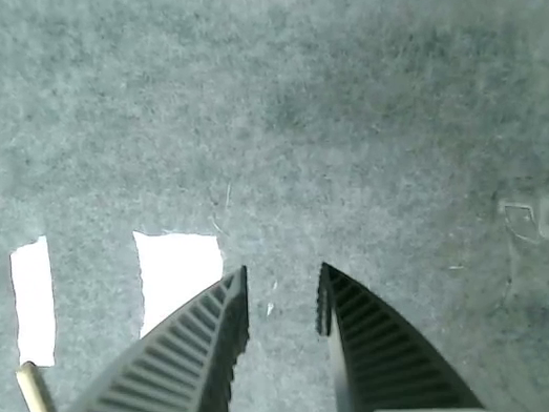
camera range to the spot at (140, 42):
18 centimetres.
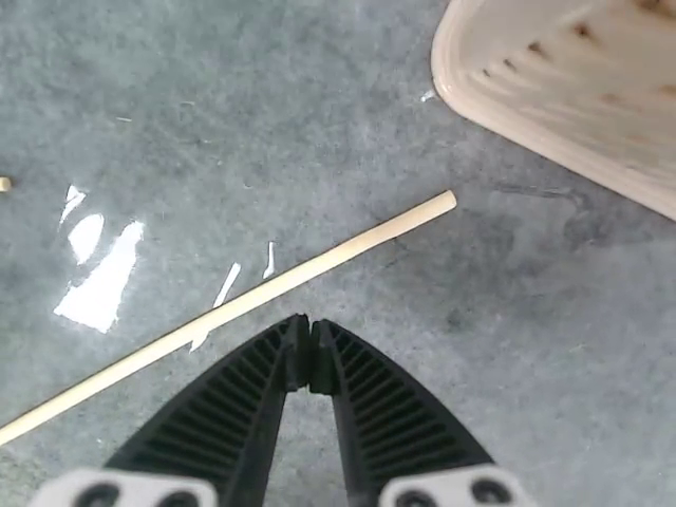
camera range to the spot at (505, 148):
15 centimetres.
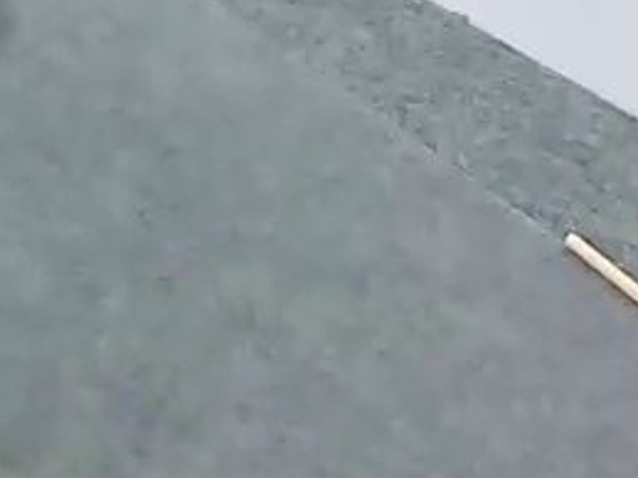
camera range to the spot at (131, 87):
43 centimetres.
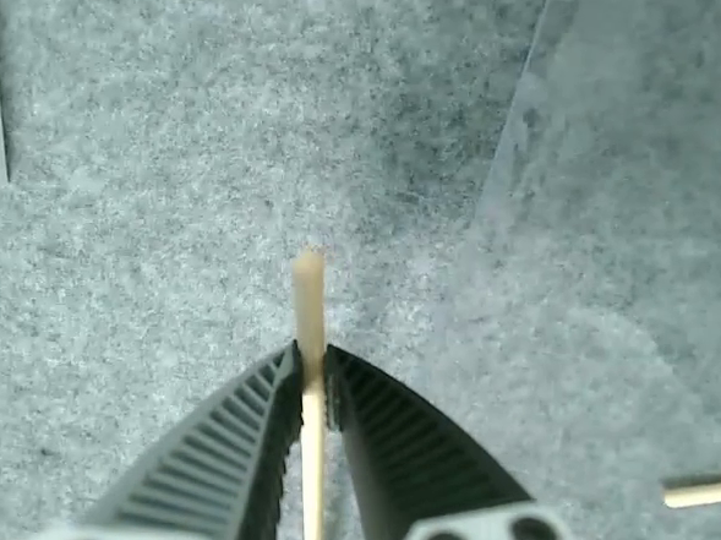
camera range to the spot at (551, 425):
19 centimetres.
